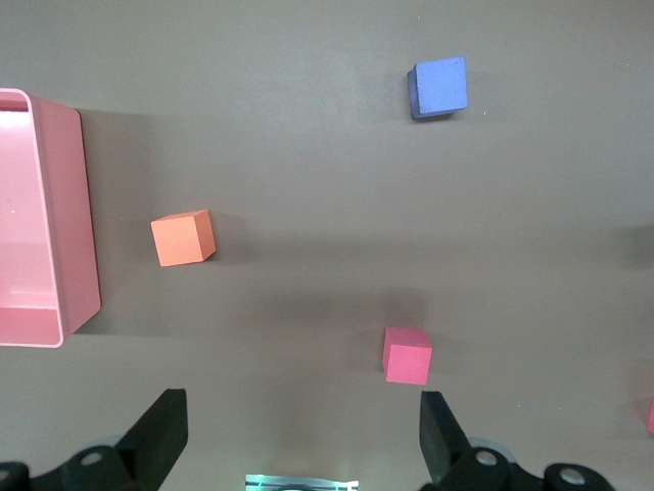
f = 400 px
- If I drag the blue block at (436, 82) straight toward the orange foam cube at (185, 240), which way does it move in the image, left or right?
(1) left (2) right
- 1
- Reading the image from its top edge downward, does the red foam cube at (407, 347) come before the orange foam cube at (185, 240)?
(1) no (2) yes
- 1
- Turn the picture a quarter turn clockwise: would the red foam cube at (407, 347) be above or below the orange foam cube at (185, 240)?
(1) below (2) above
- 1
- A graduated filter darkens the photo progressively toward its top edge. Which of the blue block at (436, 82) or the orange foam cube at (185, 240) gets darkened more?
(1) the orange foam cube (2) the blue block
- 2
